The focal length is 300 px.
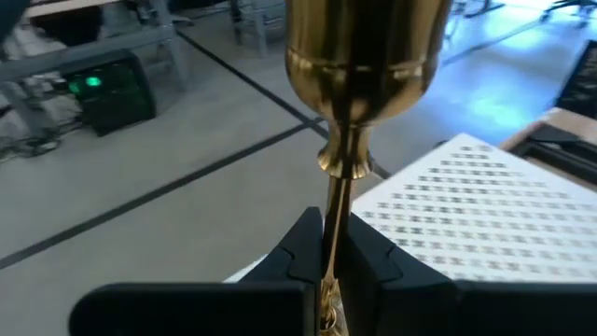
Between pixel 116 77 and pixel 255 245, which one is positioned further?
pixel 116 77

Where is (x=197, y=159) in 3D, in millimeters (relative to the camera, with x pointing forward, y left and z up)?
(1868, 640, 74)

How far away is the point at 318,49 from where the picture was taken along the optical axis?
0.063 m

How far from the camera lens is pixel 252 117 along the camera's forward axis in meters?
2.234

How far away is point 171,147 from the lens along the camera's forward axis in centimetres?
198.5

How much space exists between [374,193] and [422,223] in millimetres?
47

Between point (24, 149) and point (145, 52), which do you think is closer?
point (24, 149)

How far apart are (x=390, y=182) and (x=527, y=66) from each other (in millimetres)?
3283

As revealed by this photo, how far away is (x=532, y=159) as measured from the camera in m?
0.511

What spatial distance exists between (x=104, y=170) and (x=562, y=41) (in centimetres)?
429.4

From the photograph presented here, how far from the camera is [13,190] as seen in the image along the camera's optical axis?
1.746 m

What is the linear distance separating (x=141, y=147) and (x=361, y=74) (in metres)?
2.226

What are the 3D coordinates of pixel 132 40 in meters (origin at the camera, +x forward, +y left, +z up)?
(2.319, 1.301, 1.011)

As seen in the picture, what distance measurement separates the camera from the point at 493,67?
2.750 metres

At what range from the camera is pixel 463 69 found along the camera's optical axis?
277.0 cm

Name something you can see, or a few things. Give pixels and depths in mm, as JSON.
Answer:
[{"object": "gold holder", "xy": [359, 56], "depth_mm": 60}]

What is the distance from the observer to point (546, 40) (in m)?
3.133

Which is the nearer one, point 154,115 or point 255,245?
point 255,245
